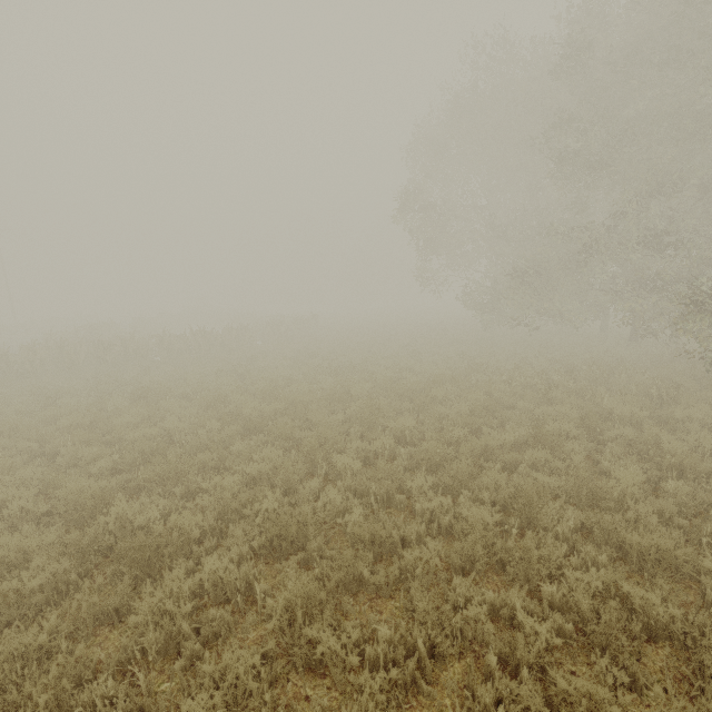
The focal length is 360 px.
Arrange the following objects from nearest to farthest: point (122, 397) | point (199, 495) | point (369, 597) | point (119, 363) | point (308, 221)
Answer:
point (369, 597), point (199, 495), point (122, 397), point (119, 363), point (308, 221)

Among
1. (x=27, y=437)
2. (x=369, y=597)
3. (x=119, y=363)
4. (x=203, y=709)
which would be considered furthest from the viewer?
(x=119, y=363)

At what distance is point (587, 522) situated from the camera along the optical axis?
4.96 m

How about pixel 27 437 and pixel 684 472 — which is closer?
pixel 684 472

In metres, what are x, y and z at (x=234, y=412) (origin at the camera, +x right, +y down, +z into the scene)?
(-3.49, 1.61, 10.21)

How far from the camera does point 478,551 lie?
14.7 feet

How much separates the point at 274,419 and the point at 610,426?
8229mm

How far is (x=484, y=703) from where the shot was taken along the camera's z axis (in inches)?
113

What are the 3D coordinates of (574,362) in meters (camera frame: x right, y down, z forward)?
(8.84, 0.25, 14.40)

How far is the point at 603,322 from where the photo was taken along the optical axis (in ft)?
73.2

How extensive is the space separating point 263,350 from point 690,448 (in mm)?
17737

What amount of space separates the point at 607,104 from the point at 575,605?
20.3 metres

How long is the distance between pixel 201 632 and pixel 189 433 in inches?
241

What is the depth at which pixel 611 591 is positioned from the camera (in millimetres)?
3980

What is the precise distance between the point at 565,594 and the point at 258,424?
6784mm

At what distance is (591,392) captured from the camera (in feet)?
32.3

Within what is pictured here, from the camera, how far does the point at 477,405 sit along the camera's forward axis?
9.01 m

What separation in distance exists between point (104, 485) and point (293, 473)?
3.16m

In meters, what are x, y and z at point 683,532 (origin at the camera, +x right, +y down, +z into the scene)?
(4.66, 2.51, 5.06)

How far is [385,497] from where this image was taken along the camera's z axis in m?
5.79

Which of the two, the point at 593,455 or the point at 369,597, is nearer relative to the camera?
the point at 369,597

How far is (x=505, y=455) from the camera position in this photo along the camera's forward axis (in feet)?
22.6

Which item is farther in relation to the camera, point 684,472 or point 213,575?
point 684,472
